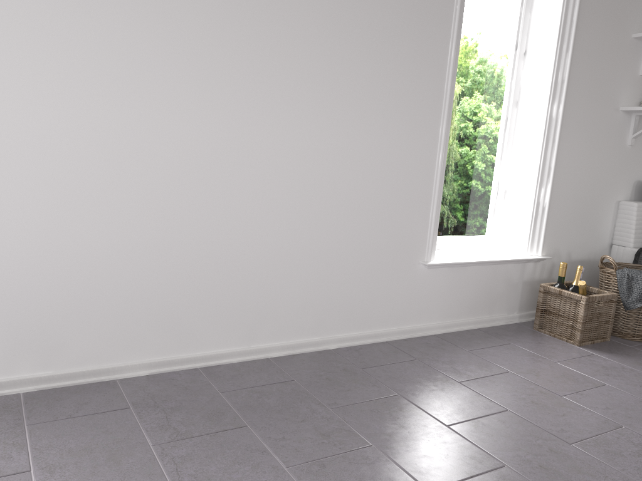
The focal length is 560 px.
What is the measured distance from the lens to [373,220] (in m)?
2.49

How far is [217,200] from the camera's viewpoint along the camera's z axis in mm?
2092

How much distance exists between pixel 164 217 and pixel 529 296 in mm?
2131

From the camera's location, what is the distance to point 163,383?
6.56 ft

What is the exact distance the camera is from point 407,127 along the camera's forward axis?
8.16 feet

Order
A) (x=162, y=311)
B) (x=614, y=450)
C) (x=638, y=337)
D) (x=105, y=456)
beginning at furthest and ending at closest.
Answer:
(x=638, y=337)
(x=162, y=311)
(x=614, y=450)
(x=105, y=456)

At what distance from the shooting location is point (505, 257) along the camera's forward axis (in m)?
3.00

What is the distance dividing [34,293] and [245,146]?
0.89 meters

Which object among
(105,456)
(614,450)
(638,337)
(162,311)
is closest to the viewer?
(105,456)

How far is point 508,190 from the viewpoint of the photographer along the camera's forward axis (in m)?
3.22

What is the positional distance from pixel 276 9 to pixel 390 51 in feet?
1.81

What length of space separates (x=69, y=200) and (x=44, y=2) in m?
0.61

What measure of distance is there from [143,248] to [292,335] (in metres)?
0.75

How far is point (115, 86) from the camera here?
72.3 inches

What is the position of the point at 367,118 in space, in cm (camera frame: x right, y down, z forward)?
(20, -52, 237)

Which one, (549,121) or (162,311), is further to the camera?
(549,121)

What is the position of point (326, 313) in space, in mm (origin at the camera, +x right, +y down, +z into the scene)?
(23, 322, 2450)

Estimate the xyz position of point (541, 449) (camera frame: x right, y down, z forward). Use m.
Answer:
(0.69, 0.66, 1.75)

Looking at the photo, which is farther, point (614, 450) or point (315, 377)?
point (315, 377)

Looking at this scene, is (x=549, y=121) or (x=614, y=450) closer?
(x=614, y=450)

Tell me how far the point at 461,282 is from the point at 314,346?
889 millimetres

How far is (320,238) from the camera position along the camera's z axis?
236 cm

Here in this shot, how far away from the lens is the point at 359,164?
7.85 ft
